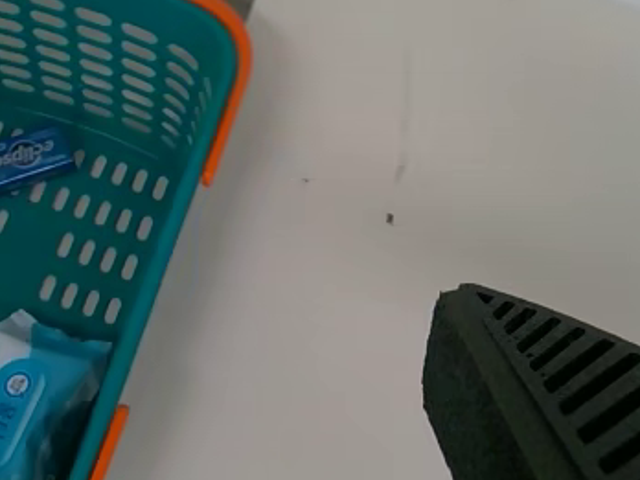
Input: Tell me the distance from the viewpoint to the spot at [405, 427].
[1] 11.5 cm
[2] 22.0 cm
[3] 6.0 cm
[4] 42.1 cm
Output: 4
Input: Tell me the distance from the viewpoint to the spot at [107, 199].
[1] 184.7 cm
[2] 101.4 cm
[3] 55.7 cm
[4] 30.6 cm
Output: 3
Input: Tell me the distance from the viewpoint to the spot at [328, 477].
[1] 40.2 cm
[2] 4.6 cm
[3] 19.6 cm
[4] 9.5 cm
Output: 1
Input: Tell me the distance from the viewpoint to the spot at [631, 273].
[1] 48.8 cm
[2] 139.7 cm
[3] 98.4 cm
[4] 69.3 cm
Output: 1
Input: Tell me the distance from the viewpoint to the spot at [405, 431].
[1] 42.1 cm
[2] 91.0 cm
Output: 1
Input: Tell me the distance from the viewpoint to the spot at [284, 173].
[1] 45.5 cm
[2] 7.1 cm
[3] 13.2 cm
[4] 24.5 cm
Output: 1
